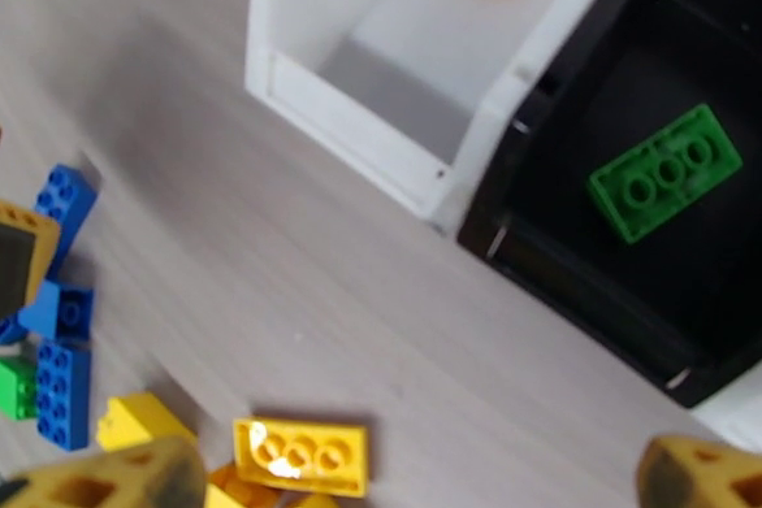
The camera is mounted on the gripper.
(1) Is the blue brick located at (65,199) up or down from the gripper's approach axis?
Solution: down
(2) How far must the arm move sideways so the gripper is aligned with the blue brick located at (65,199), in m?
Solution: left by 0.215
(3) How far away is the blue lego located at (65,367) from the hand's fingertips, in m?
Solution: 0.266
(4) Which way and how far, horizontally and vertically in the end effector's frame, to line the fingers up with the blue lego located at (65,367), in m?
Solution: left by 0.210 / down by 0.111
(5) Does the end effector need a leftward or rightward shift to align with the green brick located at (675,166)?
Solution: right
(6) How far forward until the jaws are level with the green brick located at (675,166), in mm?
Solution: 138
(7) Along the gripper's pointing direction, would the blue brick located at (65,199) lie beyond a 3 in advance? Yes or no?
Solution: Yes
